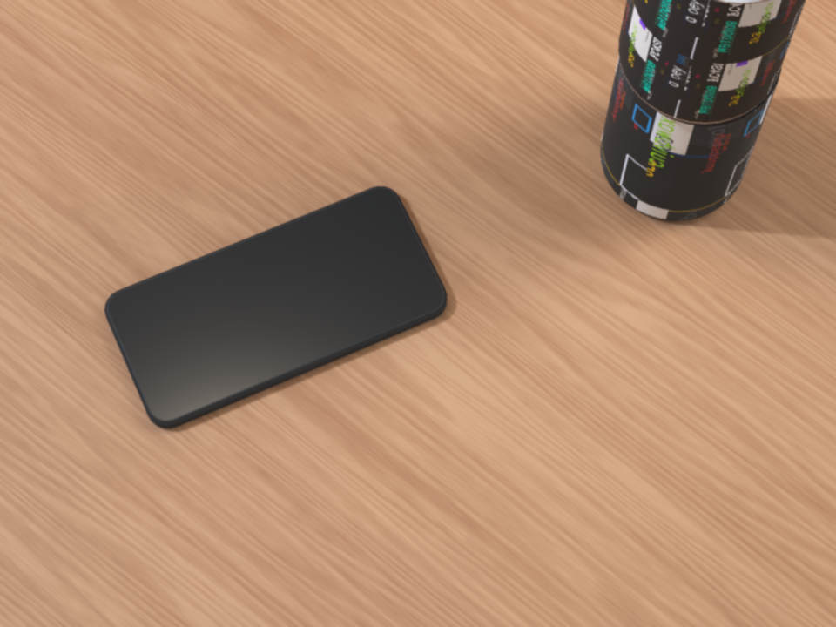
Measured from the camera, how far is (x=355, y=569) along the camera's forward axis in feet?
2.939

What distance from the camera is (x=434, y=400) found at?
0.928m

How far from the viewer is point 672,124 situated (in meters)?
0.873

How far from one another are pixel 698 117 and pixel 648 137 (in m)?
0.046

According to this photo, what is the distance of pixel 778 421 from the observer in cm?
92.5

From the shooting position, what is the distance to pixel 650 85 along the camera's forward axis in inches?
33.33

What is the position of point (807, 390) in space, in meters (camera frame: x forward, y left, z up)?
(0.932, -0.190, -0.038)

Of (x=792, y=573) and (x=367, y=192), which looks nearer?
(x=792, y=573)

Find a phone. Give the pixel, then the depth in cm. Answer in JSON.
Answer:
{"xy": [274, 306], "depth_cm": 93.7}

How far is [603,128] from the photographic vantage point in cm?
96.4

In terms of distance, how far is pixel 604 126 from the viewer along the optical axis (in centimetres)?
95.6

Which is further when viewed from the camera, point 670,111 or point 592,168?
point 592,168

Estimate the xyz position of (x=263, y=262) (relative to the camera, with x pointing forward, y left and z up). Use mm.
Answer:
(946, 76, 25)

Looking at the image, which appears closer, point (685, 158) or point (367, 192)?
point (685, 158)

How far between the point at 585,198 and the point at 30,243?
280mm

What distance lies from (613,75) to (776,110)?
0.282 feet

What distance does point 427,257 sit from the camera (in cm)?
94.8

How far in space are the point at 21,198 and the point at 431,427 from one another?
9.45 inches
